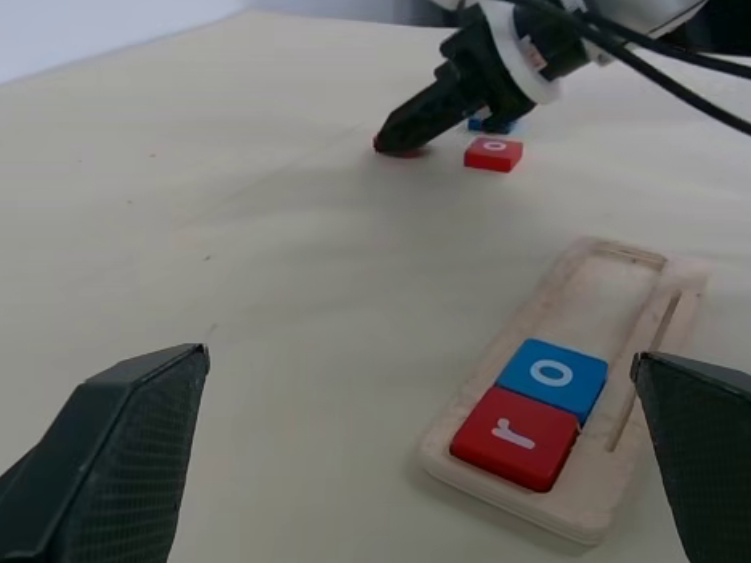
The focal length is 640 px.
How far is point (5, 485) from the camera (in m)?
0.062
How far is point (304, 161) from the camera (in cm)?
38.9
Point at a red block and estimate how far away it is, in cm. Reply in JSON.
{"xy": [514, 438], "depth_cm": 18.2}
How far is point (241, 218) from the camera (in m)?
0.327
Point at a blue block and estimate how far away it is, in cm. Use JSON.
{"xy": [557, 376], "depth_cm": 20.4}
